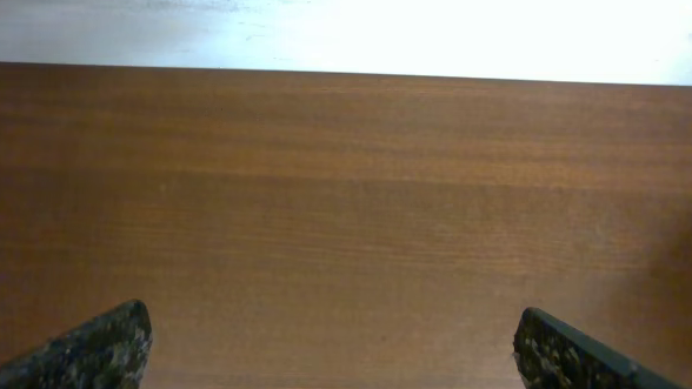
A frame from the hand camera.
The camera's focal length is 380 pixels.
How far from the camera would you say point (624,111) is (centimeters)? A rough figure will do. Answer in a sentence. Point (624,111) appears at a camera distance of 50 centimeters.
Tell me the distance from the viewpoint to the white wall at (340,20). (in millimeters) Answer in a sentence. In this image, the depth of the white wall at (340,20) is roughly 419 millimeters.
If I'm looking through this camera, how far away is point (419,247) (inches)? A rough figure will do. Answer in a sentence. The camera is separated from point (419,247) by 18 inches.
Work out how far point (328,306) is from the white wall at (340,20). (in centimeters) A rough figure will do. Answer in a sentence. Measured in 3D, the distance from point (328,306) to the white wall at (340,20) is 32 centimeters.
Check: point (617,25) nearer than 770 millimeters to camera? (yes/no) yes
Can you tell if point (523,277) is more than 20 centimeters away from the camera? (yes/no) yes
